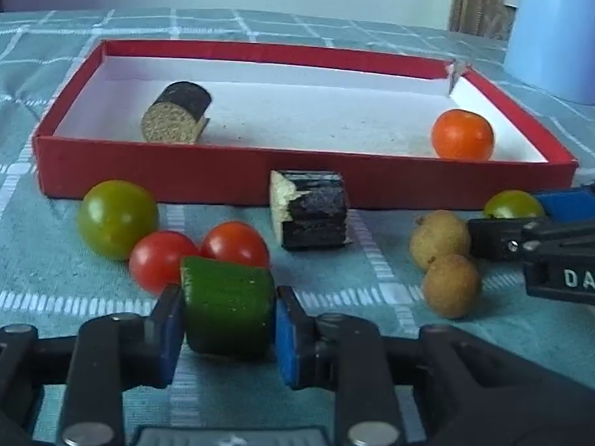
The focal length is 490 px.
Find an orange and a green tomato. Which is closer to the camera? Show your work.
Orange: pixel (460, 133), depth ≈ 28.4 cm
Green tomato: pixel (116, 213), depth ≈ 18.8 cm
Compare the depths: 18.8 < 28.4
Answer: green tomato
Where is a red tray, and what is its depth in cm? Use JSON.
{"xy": [355, 113], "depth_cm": 35.9}
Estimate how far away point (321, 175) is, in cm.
21.0
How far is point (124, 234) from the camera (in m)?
0.187
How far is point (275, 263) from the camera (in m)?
0.206
